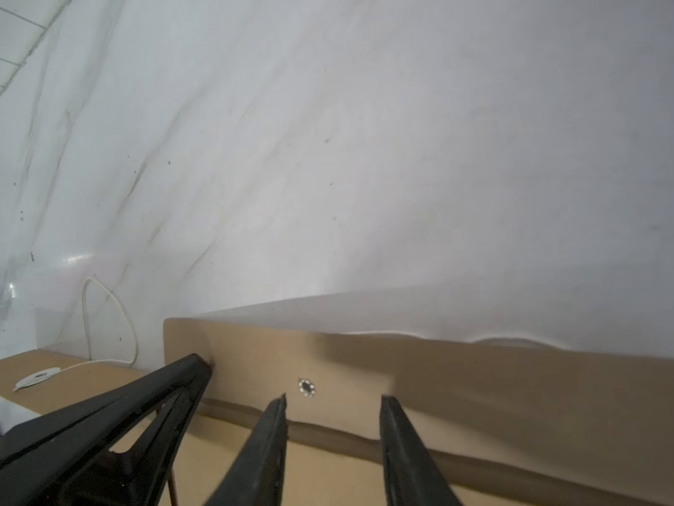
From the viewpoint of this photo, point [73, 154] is 222 mm away.
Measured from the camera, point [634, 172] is 76 mm away.
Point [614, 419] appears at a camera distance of 80 mm.
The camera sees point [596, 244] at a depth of 80 mm.
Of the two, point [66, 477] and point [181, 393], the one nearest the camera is point [66, 477].
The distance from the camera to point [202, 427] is 156 mm.
